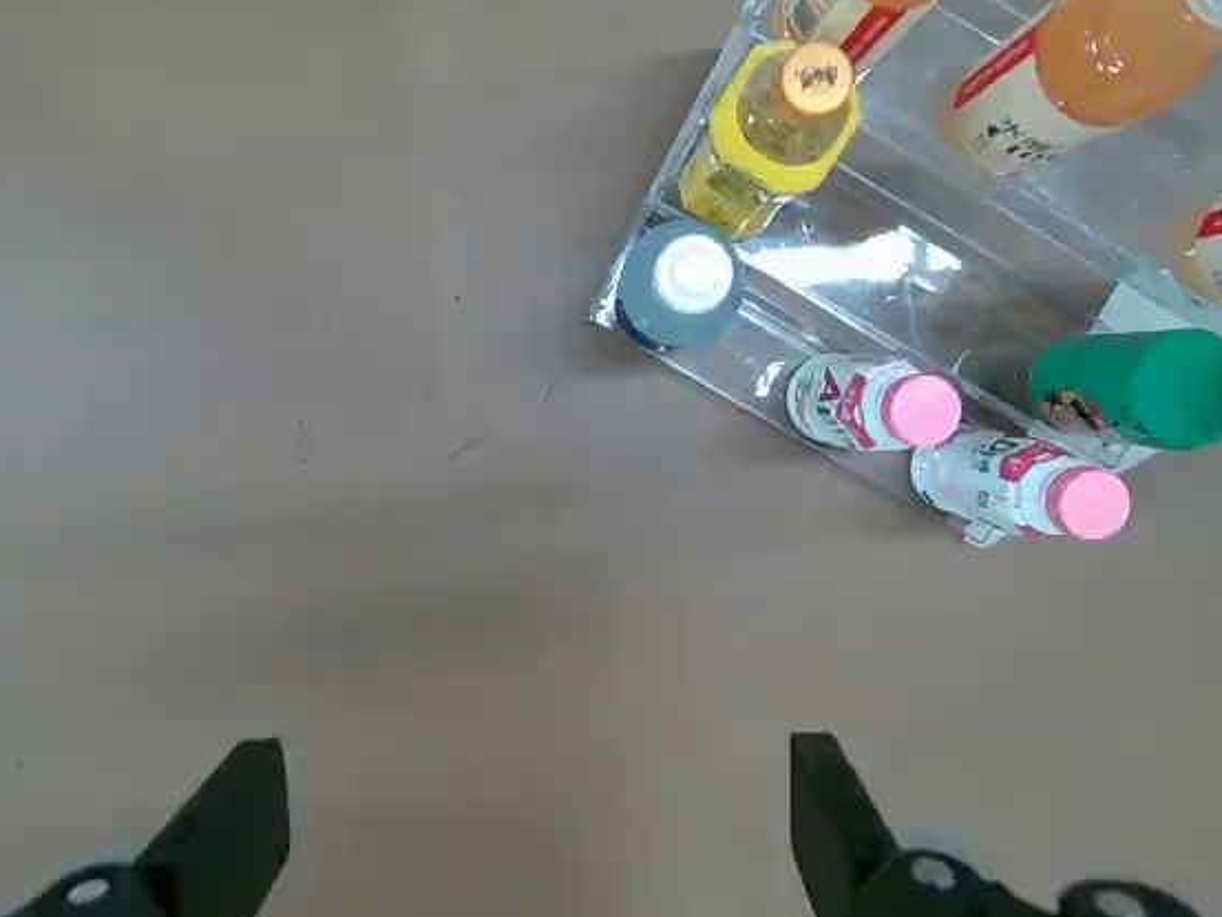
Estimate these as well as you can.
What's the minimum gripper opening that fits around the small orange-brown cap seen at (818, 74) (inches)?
about 1.1 in
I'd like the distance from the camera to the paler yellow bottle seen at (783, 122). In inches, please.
about 13.9 in
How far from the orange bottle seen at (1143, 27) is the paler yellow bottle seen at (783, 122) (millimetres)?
about 129 mm
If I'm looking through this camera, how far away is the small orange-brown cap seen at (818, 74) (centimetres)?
about 33.6 cm
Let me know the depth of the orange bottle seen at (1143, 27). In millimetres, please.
about 302 mm
